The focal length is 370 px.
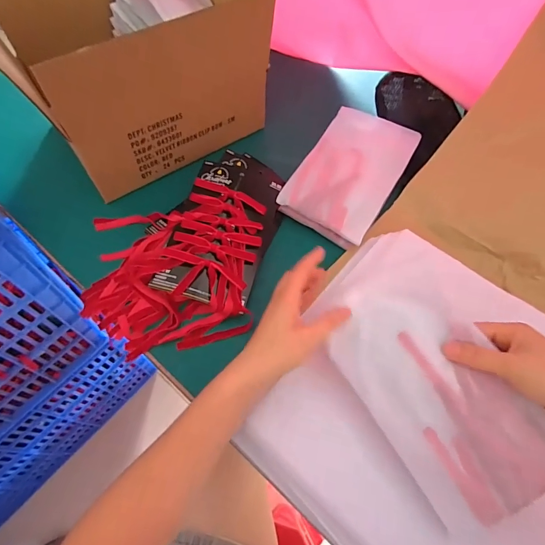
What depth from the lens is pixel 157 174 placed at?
55.0cm

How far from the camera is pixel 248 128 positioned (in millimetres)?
593

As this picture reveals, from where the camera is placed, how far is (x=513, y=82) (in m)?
0.487

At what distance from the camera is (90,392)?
35.62 inches

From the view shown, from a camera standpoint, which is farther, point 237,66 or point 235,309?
point 237,66

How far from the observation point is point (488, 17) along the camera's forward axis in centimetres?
53.8

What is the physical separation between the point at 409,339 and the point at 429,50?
19.83 inches

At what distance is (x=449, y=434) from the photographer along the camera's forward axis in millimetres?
335

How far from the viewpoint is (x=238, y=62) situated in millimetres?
490

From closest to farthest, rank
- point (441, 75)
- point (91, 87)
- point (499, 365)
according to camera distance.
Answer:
point (499, 365) < point (91, 87) < point (441, 75)

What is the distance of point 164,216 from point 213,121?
0.165 m

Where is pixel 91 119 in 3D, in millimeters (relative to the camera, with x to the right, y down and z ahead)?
(-212, -179, 410)

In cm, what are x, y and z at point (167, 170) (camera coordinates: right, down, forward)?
(-16.4, -16.1, 55.7)

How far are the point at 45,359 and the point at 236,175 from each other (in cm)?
50.6

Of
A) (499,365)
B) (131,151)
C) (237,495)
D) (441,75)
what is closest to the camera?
(499,365)

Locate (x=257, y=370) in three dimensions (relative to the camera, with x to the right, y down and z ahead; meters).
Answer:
(-0.015, 0.090, 0.345)

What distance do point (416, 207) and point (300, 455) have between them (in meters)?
0.368

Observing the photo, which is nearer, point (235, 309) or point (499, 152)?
point (235, 309)

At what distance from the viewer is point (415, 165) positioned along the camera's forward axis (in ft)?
1.892

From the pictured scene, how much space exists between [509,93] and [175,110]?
45.2 cm

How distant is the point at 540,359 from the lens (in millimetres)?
325

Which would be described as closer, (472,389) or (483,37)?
(472,389)

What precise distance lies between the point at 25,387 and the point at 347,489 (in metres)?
0.628
